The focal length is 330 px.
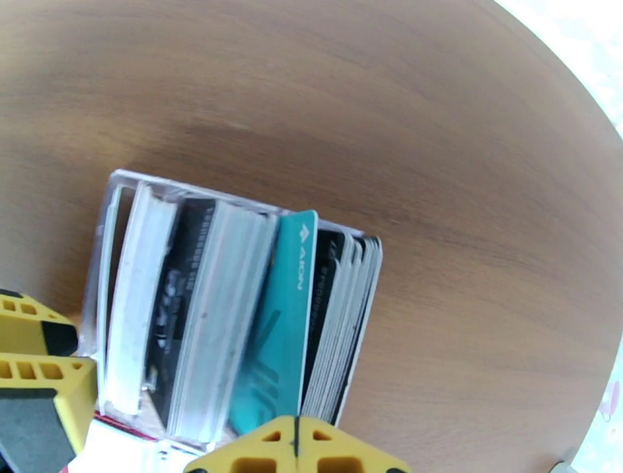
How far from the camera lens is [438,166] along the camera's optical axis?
0.611 feet

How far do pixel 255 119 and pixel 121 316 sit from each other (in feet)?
0.39

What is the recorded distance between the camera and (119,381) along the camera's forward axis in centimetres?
10.2

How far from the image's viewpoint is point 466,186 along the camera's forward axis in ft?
0.63

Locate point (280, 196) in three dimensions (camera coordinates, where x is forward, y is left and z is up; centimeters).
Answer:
(16.8, 1.4, 3.1)

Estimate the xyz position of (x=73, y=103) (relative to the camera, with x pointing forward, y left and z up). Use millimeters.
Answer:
(138, 140, 92)

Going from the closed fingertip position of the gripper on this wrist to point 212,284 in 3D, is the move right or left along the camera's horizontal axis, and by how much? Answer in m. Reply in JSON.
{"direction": "left", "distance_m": 0.031}

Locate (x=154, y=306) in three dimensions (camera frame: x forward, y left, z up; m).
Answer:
(0.110, 0.057, -0.018)

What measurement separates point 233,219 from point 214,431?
0.08m

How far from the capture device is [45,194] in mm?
139

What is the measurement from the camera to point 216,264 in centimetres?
9.7

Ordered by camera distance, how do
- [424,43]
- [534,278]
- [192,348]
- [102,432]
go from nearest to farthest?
1. [192,348]
2. [102,432]
3. [424,43]
4. [534,278]

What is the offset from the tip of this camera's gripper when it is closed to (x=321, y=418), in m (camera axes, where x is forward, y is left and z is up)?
(0.010, -0.002, -0.005)

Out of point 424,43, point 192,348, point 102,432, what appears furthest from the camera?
point 424,43

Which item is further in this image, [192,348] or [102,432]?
[102,432]

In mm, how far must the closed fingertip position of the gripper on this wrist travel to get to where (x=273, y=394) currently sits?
16

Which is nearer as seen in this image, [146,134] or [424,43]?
[146,134]

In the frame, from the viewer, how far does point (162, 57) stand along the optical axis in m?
0.15

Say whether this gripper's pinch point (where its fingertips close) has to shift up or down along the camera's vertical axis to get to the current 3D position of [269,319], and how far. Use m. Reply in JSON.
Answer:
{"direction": "up", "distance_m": 0.029}

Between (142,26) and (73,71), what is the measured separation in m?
0.05

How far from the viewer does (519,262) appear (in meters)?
0.21

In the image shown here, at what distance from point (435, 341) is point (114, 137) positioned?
229 mm

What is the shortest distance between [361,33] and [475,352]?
0.23 m

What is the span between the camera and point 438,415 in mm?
203

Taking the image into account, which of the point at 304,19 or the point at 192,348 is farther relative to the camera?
the point at 304,19

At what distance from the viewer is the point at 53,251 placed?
5.65 inches

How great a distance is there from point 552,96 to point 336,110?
0.24 m
